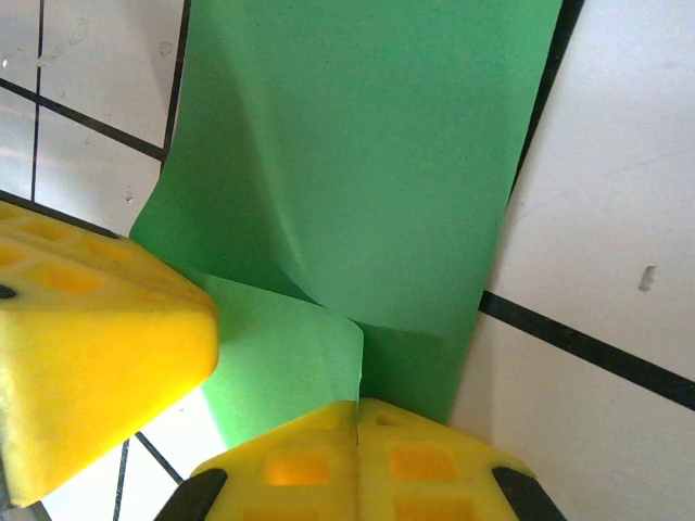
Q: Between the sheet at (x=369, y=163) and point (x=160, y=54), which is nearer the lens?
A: The sheet at (x=369, y=163), it seems.
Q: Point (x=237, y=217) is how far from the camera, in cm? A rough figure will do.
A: The depth is 11 centimeters.
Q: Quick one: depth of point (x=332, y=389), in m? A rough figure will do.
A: Looks like 0.10 meters.
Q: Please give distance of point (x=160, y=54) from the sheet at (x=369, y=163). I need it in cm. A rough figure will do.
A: Somewhere around 8 centimeters.
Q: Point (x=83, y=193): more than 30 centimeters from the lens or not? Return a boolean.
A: false
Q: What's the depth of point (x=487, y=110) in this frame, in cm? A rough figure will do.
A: I'd estimate 7 centimeters.
